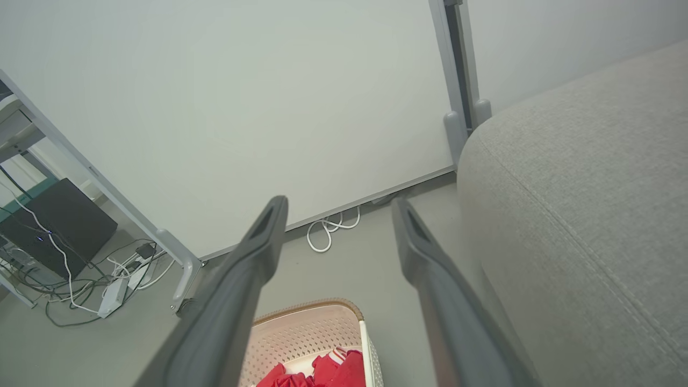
depth reading for the surface at (336, 179): 77 cm
larger camera distance the surface at (389, 95) or the surface at (257, 179): the surface at (257, 179)
the surface at (129, 20) depth value: 53 cm
